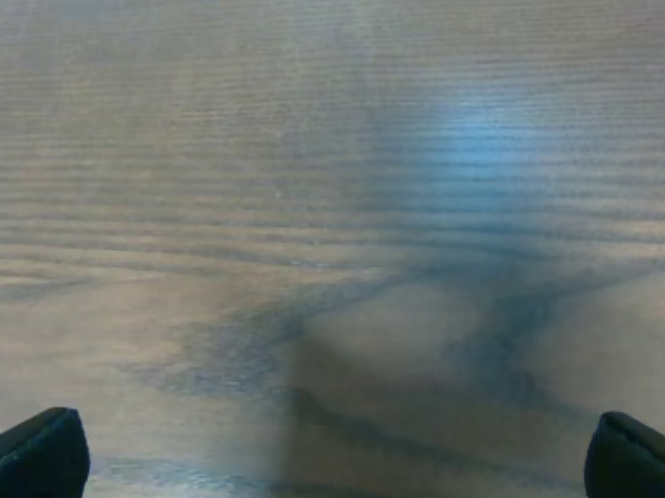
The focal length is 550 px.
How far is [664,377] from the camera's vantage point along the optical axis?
185 millimetres

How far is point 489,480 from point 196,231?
0.143 meters

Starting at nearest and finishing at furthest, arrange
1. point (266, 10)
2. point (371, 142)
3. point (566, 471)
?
1. point (566, 471)
2. point (371, 142)
3. point (266, 10)

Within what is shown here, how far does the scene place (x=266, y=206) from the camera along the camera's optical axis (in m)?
0.226

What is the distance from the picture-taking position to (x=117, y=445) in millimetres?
194

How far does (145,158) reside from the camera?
242mm

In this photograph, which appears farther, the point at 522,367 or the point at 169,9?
the point at 169,9

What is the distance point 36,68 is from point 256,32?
113 millimetres

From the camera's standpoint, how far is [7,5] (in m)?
0.292

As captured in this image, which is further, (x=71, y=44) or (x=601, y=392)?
(x=71, y=44)

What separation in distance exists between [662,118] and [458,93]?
0.083m

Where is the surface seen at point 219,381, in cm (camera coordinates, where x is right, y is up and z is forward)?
(-4.1, -4.8, 19.9)

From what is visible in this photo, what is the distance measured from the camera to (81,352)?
0.209 metres

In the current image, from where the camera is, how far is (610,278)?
0.200 metres

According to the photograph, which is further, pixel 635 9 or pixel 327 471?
pixel 635 9

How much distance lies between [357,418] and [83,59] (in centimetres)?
21.8

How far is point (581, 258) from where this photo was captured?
0.204 metres

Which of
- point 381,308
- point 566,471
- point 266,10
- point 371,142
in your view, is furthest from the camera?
point 266,10

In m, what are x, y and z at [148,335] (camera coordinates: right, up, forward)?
(-0.070, -0.033, 0.209)

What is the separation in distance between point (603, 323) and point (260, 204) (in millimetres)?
138

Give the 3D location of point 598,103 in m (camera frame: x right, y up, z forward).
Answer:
(0.112, 0.062, 0.230)

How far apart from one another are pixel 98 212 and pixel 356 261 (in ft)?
0.371

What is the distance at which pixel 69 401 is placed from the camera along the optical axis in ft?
0.662
